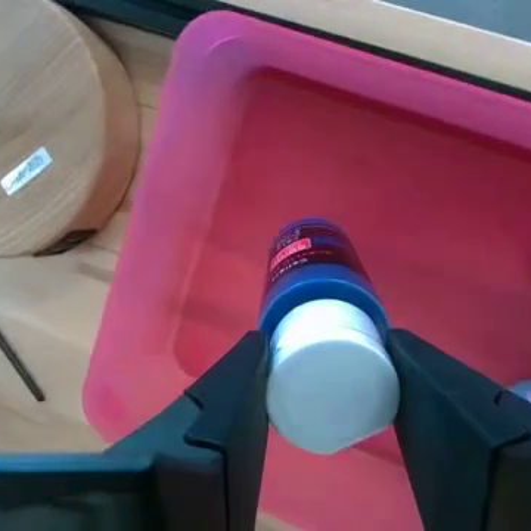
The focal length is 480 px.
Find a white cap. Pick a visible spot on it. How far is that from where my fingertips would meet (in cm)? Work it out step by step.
Where the fingertips would meet: at (335, 347), depth ≈ 10.9 cm
White cap: at (332, 388), depth ≈ 9.3 cm
Forward = object depth − fingertip depth = 9.3 − 10.9 = -1.6 cm
Right of the fingertips ≈ -0.2 cm
Down from the fingertips ≈ 0.5 cm
Total distance = √(forward² + right² + down²) = √((-1.6)² + (-0.2)² + 0.5²) = 1.7 cm
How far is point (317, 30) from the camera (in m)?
0.234
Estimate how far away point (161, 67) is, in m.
0.254
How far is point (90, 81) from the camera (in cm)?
22.9
